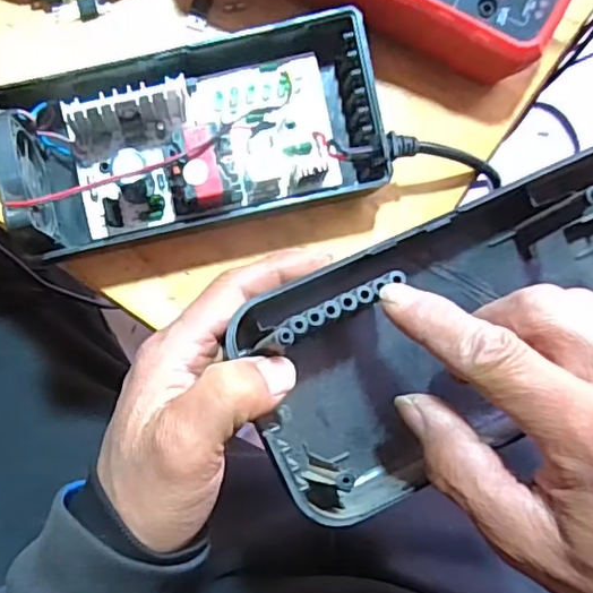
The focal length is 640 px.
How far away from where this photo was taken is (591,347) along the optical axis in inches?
8.89

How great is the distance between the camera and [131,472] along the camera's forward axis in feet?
0.781

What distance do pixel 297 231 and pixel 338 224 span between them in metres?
0.022

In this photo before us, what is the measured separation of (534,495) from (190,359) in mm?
138

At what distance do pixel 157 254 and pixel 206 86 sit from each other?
0.086 m

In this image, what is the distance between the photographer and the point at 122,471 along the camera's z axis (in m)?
0.242

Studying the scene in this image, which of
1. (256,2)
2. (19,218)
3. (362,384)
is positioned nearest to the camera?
(19,218)

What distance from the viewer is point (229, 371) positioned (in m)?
0.234

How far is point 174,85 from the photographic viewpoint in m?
0.293

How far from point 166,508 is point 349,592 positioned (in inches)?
8.59

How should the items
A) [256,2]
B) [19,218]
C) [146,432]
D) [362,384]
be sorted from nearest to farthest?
[146,432], [19,218], [362,384], [256,2]

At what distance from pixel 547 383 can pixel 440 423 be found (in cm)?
4.3

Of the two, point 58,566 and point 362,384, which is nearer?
point 58,566

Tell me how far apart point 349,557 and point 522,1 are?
0.331 metres

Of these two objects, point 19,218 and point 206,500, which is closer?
point 206,500

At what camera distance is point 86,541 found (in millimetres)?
239

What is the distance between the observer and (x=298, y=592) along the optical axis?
39.9 centimetres

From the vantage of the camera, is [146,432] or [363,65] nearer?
[146,432]

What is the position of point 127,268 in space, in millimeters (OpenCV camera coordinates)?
(-88, -14, 322)

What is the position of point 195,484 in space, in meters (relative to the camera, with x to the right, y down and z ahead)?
(-0.039, 0.072, 0.233)

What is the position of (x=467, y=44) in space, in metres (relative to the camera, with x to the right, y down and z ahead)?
(0.076, -0.114, 0.316)

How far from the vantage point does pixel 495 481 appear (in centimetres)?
23.3

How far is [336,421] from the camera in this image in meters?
0.295
